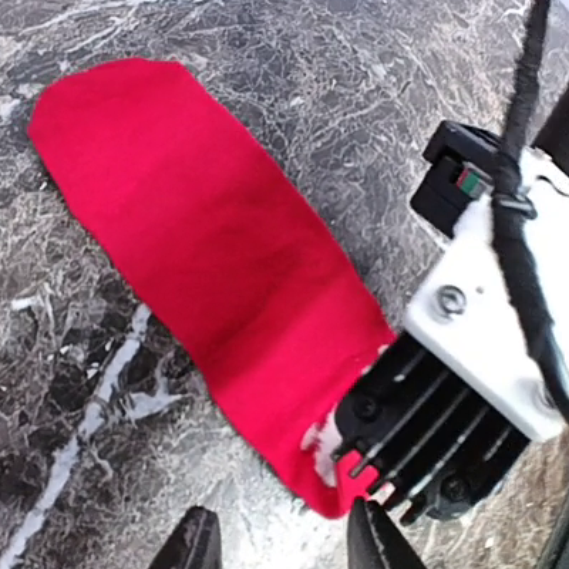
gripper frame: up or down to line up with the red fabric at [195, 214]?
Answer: up
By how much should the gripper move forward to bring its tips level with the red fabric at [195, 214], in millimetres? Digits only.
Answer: 118
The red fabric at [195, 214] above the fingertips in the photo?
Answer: yes
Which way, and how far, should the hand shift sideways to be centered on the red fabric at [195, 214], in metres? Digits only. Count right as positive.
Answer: -0.033
